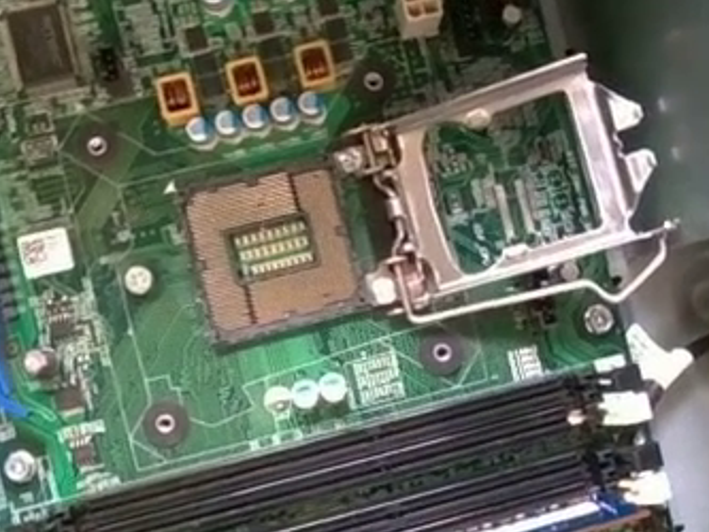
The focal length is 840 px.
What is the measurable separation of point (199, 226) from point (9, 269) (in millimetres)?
51

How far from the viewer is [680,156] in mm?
193

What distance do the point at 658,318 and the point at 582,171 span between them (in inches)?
1.90

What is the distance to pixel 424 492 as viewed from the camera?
21.3 cm

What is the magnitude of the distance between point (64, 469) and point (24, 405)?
20mm

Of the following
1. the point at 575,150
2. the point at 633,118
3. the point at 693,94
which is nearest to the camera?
the point at 693,94

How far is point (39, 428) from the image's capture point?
215 mm

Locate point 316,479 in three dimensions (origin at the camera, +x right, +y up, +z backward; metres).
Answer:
(-0.010, -0.055, -0.212)

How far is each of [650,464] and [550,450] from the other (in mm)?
25

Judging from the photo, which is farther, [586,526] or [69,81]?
[69,81]

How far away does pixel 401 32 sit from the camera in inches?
9.02

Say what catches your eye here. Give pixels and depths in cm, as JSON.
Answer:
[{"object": "open processor socket", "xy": [269, 254], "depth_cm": 22.3}, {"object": "glossy green circuit board", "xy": [169, 399], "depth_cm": 21.8}, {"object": "motherboard", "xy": [105, 462], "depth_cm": 21.5}, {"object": "white latches", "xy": [629, 488], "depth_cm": 20.6}]

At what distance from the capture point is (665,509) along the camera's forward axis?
221 millimetres

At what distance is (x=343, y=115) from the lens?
0.749 ft

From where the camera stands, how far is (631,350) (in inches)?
9.19

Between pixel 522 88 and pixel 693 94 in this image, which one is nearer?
pixel 693 94

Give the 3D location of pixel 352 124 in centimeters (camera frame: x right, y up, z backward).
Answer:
(-0.1, 3.7, -22.8)

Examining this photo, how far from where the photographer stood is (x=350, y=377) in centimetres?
22.1
